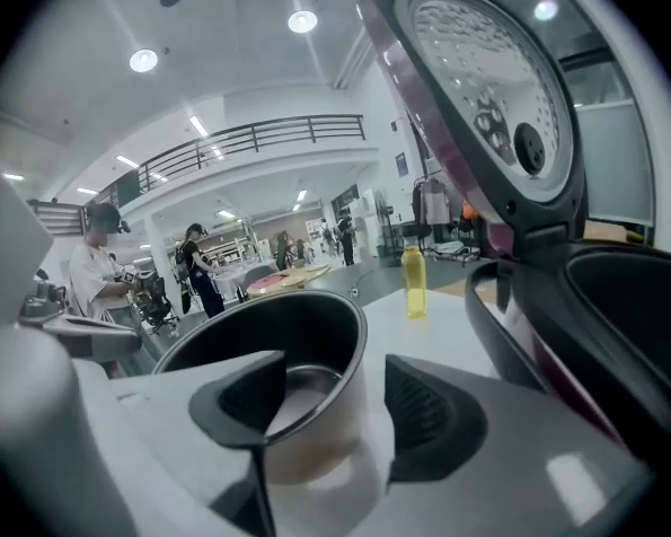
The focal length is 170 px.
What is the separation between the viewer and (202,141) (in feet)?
8.547

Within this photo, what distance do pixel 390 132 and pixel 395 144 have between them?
0.301m

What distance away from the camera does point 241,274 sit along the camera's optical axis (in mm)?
1696

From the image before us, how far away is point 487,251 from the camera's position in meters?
2.267

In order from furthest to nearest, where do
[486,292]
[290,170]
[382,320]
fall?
[290,170] > [486,292] > [382,320]

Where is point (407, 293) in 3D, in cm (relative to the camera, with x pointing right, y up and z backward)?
(15.7, -5.5, -35.2)

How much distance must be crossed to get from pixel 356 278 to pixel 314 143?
9.533 ft

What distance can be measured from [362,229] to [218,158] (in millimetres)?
3948

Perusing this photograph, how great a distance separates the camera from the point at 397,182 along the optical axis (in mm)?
3428

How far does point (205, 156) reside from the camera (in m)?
2.721

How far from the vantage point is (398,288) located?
7.338 feet

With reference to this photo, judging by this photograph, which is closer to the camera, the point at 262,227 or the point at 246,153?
the point at 246,153

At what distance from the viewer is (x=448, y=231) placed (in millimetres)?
3170

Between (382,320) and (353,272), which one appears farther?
(353,272)

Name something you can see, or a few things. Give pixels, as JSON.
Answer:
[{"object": "pot", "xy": [310, 322]}]

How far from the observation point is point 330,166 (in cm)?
364.2

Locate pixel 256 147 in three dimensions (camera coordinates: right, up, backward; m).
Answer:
(-1.660, 2.579, -2.990)

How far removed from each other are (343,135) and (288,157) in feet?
5.215
